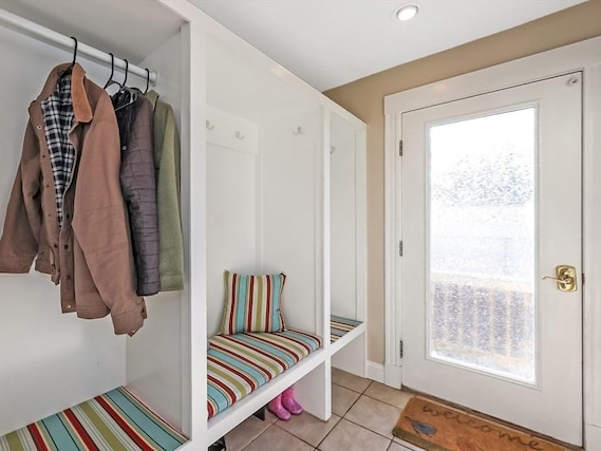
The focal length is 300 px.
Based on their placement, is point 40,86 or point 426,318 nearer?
point 40,86

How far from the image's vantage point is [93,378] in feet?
4.40

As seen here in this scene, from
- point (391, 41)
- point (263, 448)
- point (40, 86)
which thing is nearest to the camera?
point (40, 86)

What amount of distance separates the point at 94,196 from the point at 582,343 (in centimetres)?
240

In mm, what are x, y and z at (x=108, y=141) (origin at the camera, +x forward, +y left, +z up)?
(947, 632, 278)

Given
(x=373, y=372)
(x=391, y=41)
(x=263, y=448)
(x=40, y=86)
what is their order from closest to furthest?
(x=40, y=86), (x=263, y=448), (x=391, y=41), (x=373, y=372)

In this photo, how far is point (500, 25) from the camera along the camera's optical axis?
1.79 meters

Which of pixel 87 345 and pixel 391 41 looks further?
pixel 391 41

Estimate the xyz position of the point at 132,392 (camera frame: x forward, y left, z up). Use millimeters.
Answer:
(1356, 789, -782)

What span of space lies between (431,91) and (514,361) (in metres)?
1.80

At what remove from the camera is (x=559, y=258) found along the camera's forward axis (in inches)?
66.8

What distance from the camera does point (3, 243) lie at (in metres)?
1.03

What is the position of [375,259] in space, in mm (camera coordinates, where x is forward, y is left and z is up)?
(2319, -580, -263)

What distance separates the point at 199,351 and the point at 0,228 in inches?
35.9

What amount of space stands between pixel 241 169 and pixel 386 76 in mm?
1309

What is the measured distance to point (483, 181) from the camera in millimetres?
1913

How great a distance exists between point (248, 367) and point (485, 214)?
1684 mm

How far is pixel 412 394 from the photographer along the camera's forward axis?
2.12 metres

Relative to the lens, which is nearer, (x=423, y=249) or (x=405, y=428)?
(x=405, y=428)

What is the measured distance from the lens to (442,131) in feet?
6.77

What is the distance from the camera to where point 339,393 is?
6.97 feet

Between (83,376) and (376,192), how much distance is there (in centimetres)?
209

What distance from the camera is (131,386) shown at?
1.37m
